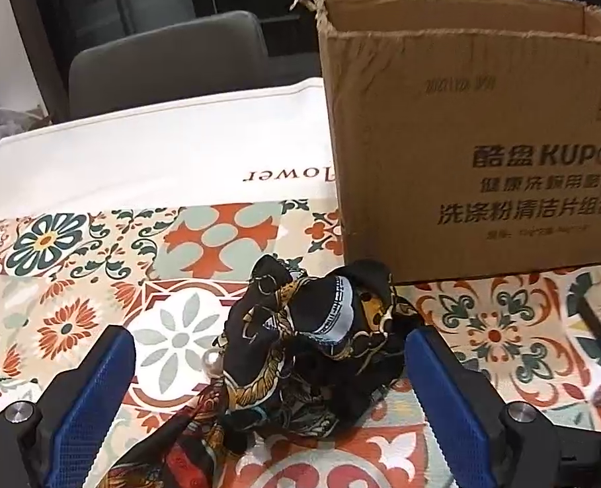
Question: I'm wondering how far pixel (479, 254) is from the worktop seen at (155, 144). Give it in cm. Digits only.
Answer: 39.7

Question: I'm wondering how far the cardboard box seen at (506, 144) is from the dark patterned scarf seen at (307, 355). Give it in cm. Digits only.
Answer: 13.4

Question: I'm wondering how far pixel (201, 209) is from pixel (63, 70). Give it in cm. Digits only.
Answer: 164.0

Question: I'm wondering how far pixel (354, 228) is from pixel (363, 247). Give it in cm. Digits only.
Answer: 1.5

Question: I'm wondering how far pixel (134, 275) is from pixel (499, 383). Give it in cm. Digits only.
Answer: 25.4

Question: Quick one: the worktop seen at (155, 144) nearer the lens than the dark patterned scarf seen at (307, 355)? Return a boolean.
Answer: False

